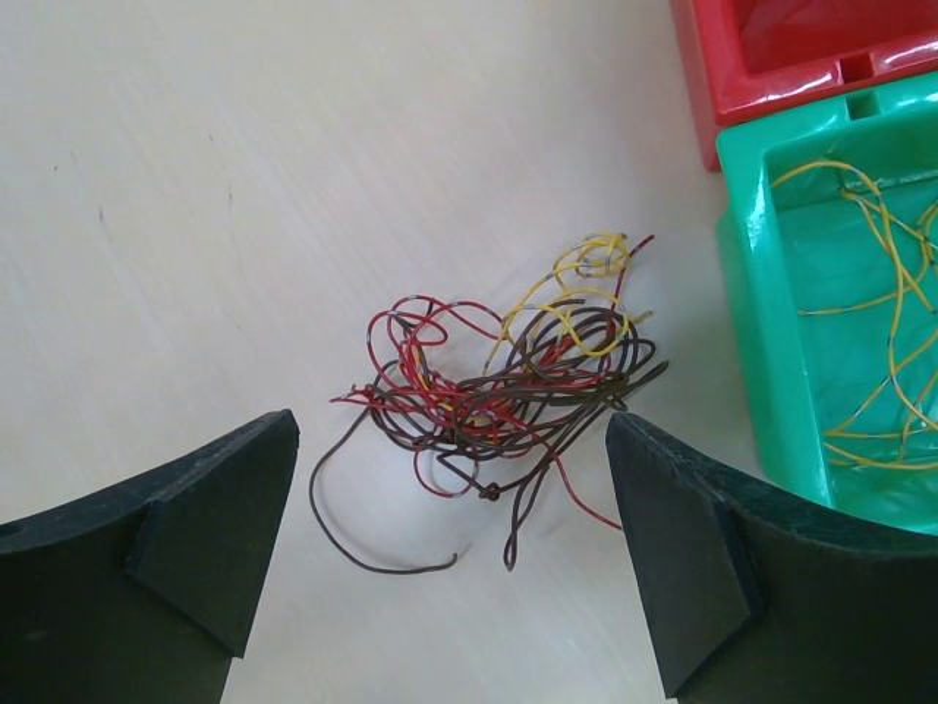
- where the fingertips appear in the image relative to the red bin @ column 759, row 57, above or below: below
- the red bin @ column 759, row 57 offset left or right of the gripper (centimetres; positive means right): 12
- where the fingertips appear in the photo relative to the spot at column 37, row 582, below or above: above
